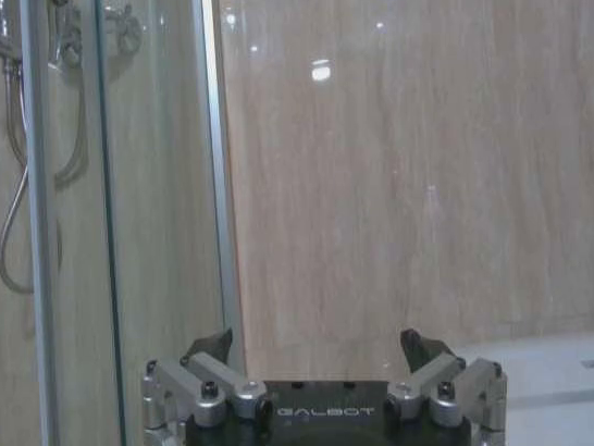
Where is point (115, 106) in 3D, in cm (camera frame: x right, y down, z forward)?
(-23.7, -11.4, 46.9)

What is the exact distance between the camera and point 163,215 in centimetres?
59.5

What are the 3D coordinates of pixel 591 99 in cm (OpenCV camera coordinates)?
(62.9, -19.8, 75.1)

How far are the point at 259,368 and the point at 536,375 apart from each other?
533mm

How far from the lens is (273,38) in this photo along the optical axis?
859 millimetres

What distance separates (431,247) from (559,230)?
269 millimetres

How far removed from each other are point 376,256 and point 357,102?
0.878 feet

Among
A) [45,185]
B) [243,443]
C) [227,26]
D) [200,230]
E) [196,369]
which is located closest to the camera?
[243,443]

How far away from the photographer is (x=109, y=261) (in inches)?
16.81

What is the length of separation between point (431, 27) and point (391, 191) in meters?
0.298

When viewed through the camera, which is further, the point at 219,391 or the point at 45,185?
the point at 45,185

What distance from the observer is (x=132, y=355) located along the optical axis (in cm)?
47.2

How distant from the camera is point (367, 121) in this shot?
2.678 ft

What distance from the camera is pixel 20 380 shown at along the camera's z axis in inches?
35.14

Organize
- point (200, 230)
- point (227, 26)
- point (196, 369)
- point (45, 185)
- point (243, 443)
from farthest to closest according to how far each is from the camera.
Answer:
point (227, 26), point (200, 230), point (45, 185), point (196, 369), point (243, 443)

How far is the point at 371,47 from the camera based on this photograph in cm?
82.6

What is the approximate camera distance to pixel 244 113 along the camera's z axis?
855 millimetres

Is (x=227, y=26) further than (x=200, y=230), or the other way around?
(x=227, y=26)

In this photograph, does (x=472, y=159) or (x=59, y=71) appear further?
(x=472, y=159)

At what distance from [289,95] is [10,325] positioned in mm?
825

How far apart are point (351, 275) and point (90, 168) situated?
1.771 ft

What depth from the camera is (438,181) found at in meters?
0.787

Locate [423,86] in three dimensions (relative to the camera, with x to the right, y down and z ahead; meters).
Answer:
(0.286, -0.232, 0.804)
